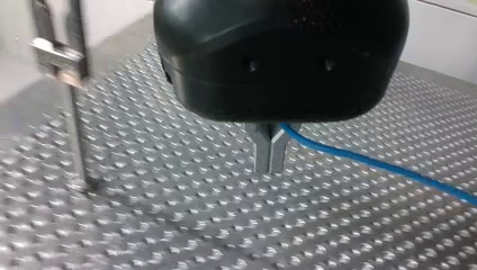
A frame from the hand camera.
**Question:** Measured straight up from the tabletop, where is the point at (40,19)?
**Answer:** Its height is 14.1 cm.

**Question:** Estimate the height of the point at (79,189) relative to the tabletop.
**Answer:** Its height is 0.0 cm.

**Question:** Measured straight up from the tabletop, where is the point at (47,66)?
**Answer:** It's 11.4 cm up.

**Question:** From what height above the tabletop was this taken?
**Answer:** The camera is at 23.6 cm.

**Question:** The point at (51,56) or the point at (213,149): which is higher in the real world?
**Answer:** It's the point at (51,56).

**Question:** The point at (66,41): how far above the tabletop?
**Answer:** It's 13.2 cm up.

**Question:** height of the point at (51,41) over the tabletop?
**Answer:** It's 13.0 cm up.

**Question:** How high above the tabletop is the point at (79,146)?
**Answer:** It's 4.5 cm up.

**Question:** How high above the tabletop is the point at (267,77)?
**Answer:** It's 19.4 cm up.

